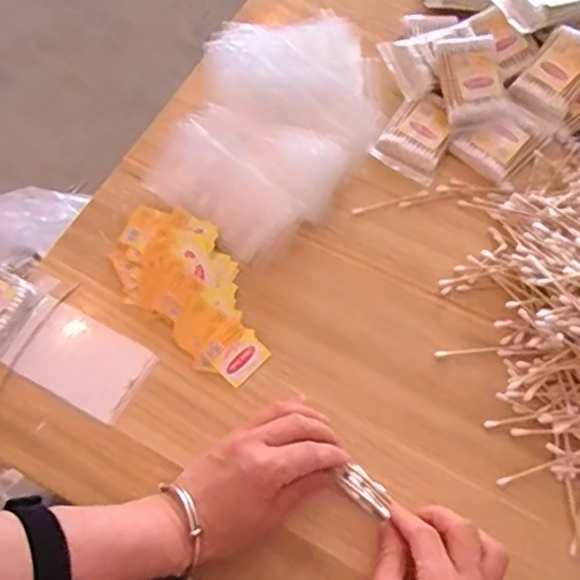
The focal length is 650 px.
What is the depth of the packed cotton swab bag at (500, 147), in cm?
56.0
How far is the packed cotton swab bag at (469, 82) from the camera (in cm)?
56.1
